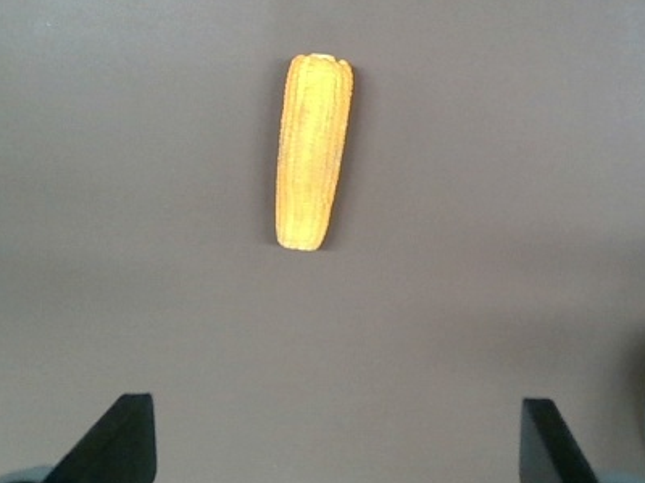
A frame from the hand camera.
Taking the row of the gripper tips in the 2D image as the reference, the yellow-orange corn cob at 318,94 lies above it.
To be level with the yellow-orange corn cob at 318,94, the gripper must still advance 31.7 centimetres.
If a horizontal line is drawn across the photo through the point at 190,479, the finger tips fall above it.
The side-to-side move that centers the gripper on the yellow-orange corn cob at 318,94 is 3.6 centimetres left.
